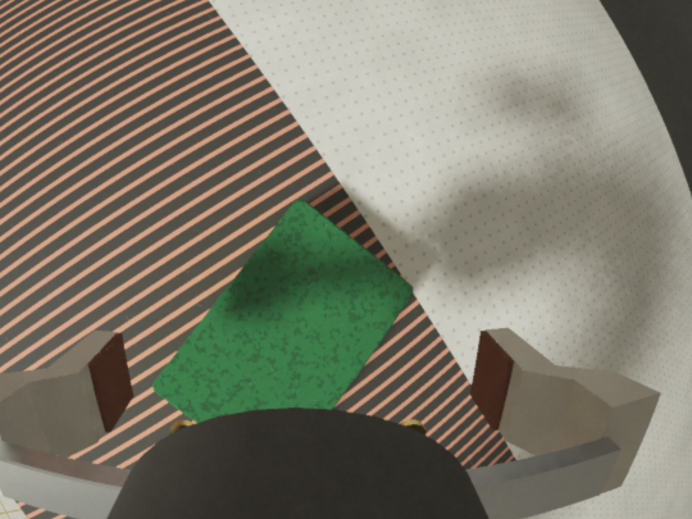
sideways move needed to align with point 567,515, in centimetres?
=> right by 20.8
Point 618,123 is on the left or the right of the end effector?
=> right
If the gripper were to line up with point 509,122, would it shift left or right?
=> right
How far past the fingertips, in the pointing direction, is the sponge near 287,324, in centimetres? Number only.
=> 6.4
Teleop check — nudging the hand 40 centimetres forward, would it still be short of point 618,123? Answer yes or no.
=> no
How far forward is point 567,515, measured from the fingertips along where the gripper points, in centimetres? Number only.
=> 7.6
